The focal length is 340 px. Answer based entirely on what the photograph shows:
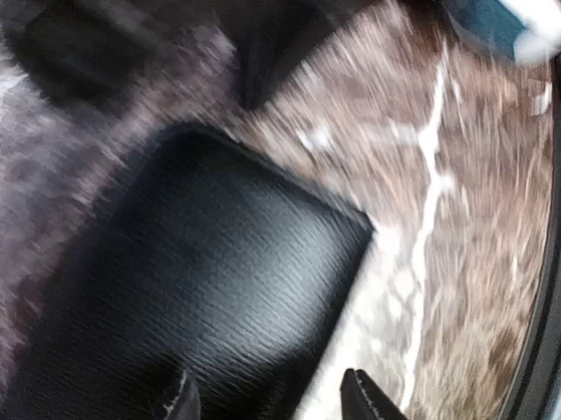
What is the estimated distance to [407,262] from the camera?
166mm

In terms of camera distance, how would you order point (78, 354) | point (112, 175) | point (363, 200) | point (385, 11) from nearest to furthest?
point (78, 354) < point (112, 175) < point (363, 200) < point (385, 11)

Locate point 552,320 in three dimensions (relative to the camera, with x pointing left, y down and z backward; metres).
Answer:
(-0.183, 0.074, -0.174)

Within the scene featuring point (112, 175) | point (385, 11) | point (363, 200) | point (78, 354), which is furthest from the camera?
point (385, 11)

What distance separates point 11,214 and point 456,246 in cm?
23.5

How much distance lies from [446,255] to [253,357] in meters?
0.113

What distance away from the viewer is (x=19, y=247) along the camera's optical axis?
131 mm

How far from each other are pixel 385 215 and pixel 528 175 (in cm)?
13.1

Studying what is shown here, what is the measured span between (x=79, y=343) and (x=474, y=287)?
20.1 cm

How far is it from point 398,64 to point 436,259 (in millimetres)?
127

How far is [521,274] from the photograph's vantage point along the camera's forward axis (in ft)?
0.586

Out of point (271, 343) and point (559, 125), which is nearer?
point (271, 343)

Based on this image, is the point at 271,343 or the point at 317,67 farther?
the point at 317,67

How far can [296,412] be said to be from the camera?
0.445 feet

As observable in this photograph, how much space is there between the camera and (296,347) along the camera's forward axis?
0.144 m

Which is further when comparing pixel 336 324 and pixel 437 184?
pixel 437 184

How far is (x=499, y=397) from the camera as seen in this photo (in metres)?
0.154

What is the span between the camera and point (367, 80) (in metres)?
0.195

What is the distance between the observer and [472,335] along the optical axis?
6.35 inches

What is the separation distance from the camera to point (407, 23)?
8.71 inches

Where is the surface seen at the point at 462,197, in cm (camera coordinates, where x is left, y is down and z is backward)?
(-10.7, -0.7, -18.4)

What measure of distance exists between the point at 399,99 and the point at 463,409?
0.184 m

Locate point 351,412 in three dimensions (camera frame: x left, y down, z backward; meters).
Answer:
(-0.020, 0.055, -0.081)
